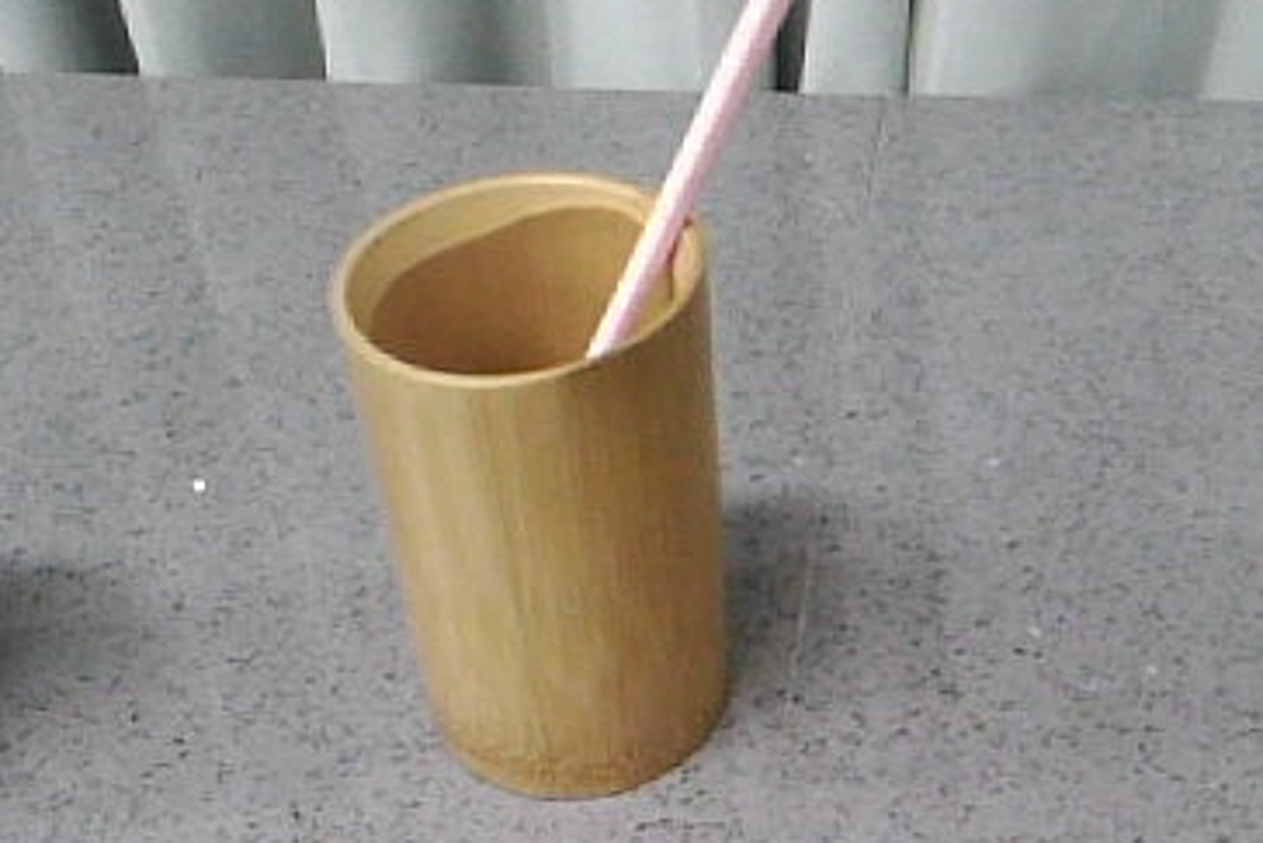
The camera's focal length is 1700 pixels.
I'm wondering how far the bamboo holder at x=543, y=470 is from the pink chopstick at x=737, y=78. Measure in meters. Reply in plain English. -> The vector from the pink chopstick at x=737, y=78 to the bamboo holder at x=543, y=470 has a length of 0.089 m.
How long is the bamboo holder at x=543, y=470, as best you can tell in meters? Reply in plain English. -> Along its longest axis, the bamboo holder at x=543, y=470 measures 0.147 m.
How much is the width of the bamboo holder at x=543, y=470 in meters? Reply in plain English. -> Measured across, the bamboo holder at x=543, y=470 comes to 0.073 m.
